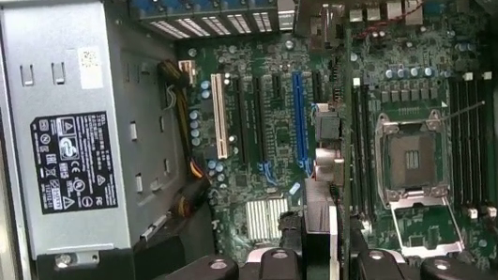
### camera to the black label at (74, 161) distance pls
about 24.1 centimetres

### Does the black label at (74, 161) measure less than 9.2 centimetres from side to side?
yes

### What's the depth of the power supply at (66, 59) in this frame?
about 23.6 centimetres

